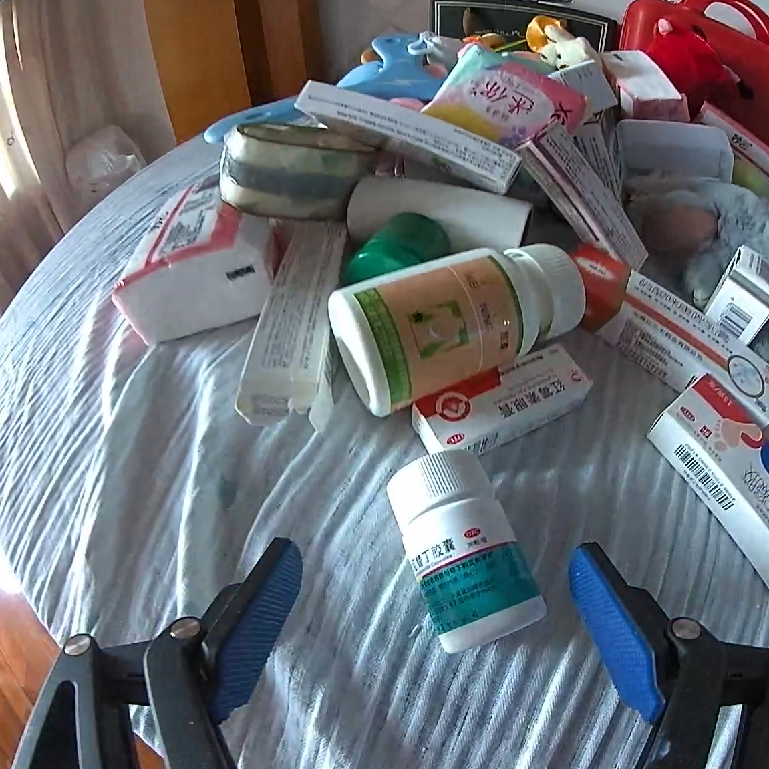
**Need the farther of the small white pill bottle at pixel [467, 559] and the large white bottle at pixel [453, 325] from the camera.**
the large white bottle

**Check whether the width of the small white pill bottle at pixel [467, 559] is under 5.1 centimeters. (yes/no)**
yes

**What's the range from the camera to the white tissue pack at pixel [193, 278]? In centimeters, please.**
approximately 16.9 centimeters

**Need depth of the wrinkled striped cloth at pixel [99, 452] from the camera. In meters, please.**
approximately 0.157 meters

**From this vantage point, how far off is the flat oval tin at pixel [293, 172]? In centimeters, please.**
approximately 16.9 centimeters

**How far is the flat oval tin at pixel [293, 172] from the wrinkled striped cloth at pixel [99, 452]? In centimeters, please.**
approximately 17.3 centimeters

